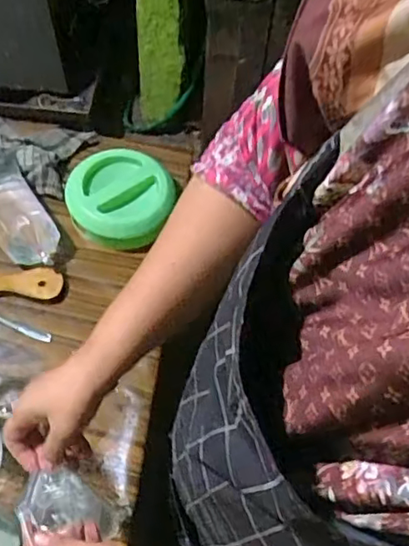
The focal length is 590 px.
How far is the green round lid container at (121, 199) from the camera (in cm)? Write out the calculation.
Edges: (64, 197), (178, 197)
Actual span ~ 16.5 cm
Span in the image = 178 - 64 = 114 px
Distance from the camera = focal length * actual span / span in the image = 590 * 16.5 / 114 = 85.4 cm
